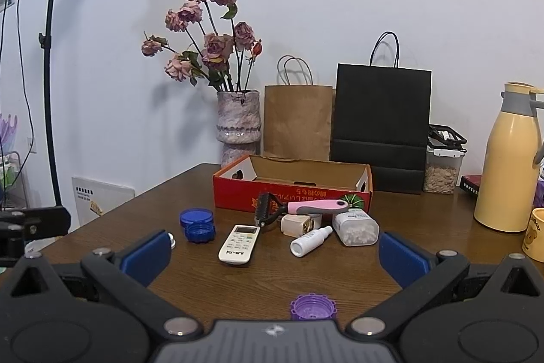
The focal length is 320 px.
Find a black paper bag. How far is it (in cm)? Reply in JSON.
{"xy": [381, 113], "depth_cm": 78.6}
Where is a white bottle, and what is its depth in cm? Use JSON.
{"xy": [300, 247], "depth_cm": 48.6}
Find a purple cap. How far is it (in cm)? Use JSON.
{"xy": [307, 307], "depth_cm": 35.5}
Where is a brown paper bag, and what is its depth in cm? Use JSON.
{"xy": [297, 113], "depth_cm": 89.5}
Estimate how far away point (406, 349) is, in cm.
4.7
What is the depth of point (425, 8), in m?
0.784
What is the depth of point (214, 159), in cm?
107.4
